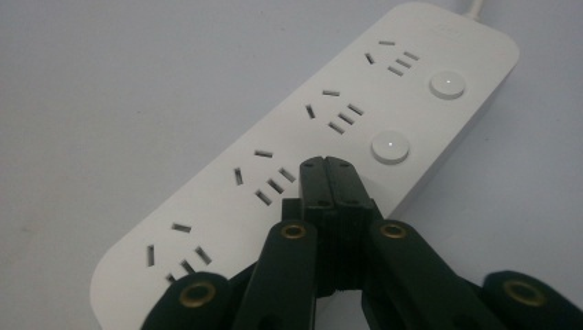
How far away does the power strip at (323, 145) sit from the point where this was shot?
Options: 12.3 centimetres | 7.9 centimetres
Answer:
12.3 centimetres
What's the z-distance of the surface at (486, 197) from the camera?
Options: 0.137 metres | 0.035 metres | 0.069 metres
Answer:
0.137 metres
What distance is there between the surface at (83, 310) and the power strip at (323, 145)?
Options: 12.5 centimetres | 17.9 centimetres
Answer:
12.5 centimetres
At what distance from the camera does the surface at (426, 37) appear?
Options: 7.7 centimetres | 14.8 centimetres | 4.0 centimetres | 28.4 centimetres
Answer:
14.8 centimetres
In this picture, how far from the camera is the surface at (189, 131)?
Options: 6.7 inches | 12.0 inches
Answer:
6.7 inches
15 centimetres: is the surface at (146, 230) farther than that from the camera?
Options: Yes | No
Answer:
No
